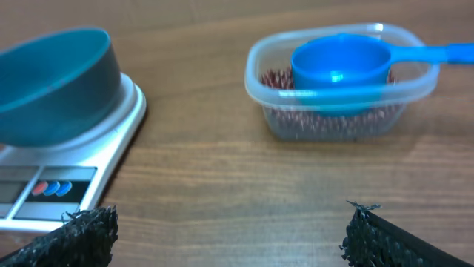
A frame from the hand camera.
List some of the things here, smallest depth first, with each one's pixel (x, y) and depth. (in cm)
1. teal bowl: [55, 87]; 20.3 cm
2. clear plastic container: [345, 113]; 20.5 cm
3. white kitchen scale: [38, 186]; 23.9 cm
4. blue measuring cup: [354, 61]; 25.0 cm

